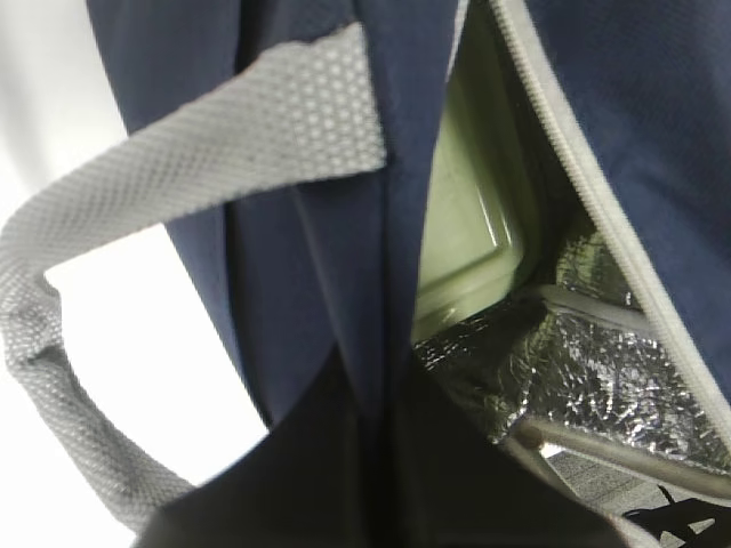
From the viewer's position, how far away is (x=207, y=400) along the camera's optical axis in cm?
30.9

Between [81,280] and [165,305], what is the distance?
4.1cm

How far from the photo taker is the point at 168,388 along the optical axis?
0.990ft

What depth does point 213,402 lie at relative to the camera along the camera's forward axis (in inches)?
12.20

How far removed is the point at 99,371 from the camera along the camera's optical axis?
0.290m

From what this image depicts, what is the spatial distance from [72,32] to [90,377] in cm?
16.7

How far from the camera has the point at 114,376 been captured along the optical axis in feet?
0.960

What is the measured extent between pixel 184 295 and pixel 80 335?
0.053 meters

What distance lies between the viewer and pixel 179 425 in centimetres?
30.7

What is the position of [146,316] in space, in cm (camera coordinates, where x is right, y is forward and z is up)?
(-11.3, 29.1, -3.2)

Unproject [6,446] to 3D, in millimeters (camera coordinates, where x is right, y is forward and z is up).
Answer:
(-180, 284, -96)

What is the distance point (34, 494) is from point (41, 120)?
190 millimetres

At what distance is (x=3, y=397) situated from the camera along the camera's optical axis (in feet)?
0.917

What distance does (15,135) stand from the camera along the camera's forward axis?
0.259 meters

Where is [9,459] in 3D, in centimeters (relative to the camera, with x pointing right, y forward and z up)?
(-17.9, 28.6, -10.3)

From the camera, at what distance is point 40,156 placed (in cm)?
26.4

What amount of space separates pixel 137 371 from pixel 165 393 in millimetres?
19
